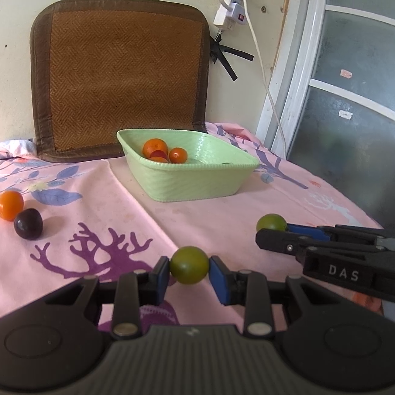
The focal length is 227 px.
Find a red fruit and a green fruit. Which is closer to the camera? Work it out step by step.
Red fruit: at (160, 154), depth ≈ 32.6 cm
Green fruit: at (189, 265), depth ≈ 14.3 cm
Comparison: 14.3 < 32.6
Answer: green fruit
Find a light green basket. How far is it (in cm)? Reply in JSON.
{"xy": [196, 182], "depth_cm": 26.0}
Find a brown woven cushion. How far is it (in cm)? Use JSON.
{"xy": [123, 75], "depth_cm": 37.7}
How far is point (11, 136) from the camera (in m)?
0.32
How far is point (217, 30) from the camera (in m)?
0.42
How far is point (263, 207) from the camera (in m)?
0.31
